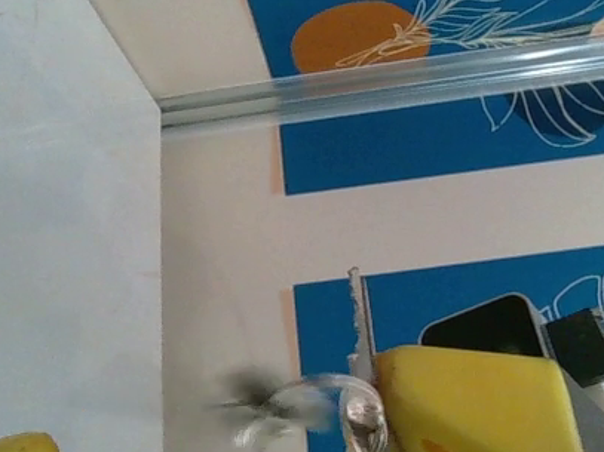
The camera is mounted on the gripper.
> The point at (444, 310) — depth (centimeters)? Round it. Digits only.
62
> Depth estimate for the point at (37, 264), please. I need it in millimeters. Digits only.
385
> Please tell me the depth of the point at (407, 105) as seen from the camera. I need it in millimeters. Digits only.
721
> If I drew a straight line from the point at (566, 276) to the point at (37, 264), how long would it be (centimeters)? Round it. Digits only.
52
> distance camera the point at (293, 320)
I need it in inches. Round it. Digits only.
25
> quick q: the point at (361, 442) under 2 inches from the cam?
no
